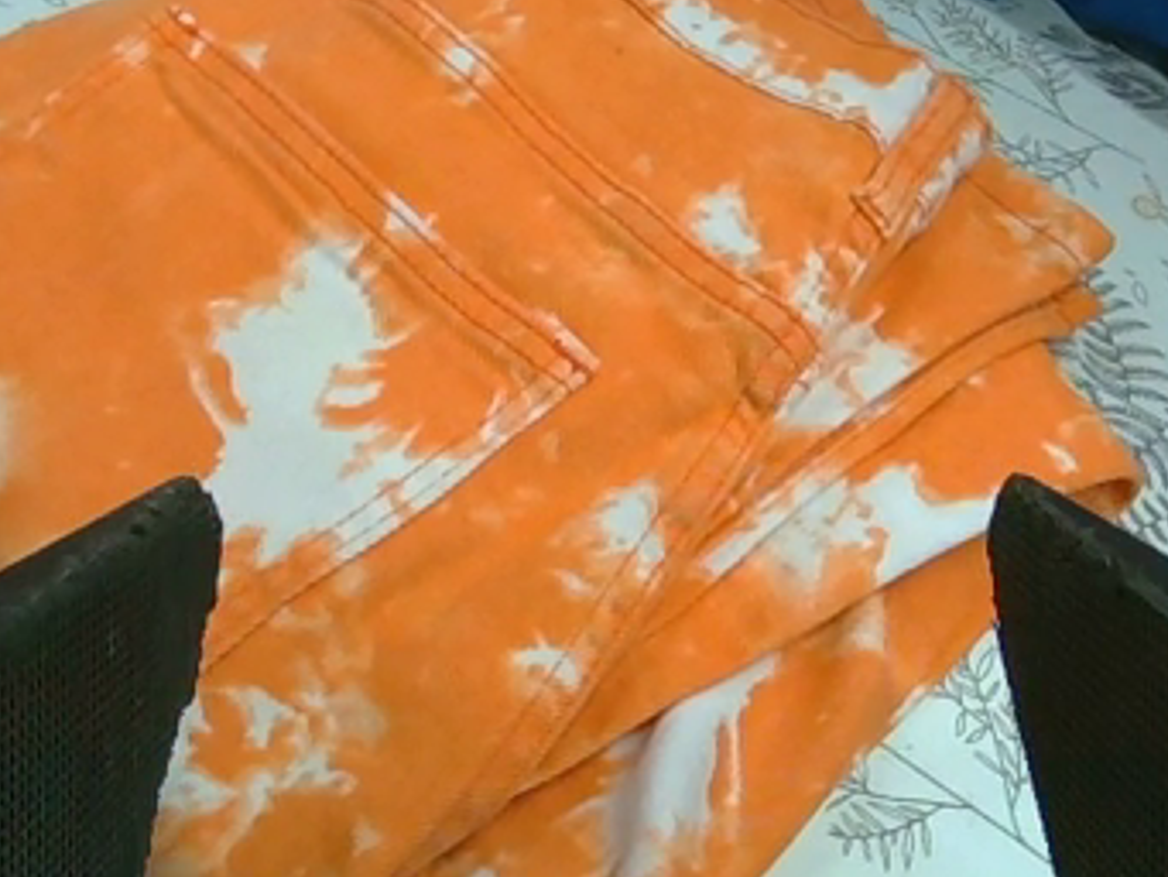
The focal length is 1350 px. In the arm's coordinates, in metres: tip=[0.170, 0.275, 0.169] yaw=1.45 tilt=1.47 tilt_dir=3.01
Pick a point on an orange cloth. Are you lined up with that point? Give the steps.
Orange cloth: pixel (590, 313)
Where the gripper would land if it went straight down: (502, 810)
Error right in the picture ≈ 0.013 m
Error up in the picture ≈ 0.110 m
Picture right, in the arm's axes = (cos(yaw), sin(yaw)) = (cos(1.45), sin(1.45)) = (0.121, 0.993)
Picture up, in the arm's axes = (-sin(yaw), cos(yaw)) = (-0.993, 0.121)
Move = error right × picture right + error up × picture up = 0.013 × (0.121, 0.993) + 0.110 × (-0.993, 0.121) = (-0.108, 0.026) m
Goal = tip + move = (0.170, 0.275) + (-0.108, 0.026) = (0.062, 0.301) m
Distance to move = √((-0.108)² + 0.026²) = 0.111 m
Lined up (within 0.02 m)? 0.111 ≥ 0.02, so no
